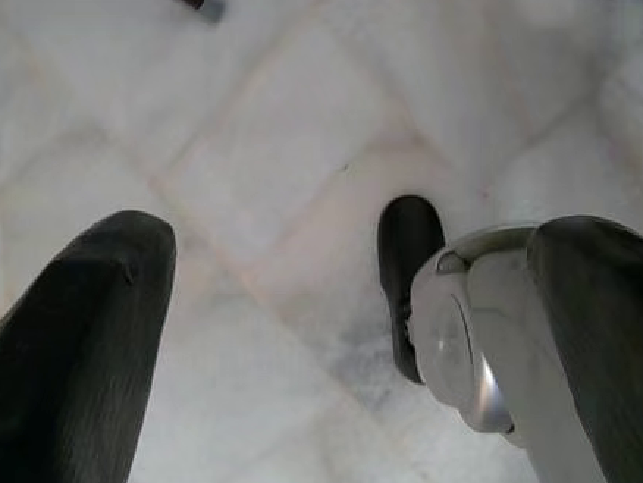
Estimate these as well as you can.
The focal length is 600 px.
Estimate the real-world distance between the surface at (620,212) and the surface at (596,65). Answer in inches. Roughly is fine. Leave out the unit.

6

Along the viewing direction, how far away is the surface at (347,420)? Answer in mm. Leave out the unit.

651

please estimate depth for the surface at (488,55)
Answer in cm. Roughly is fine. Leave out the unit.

65

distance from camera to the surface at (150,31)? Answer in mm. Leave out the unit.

651

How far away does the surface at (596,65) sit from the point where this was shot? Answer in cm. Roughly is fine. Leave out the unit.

65

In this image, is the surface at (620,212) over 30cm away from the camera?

yes

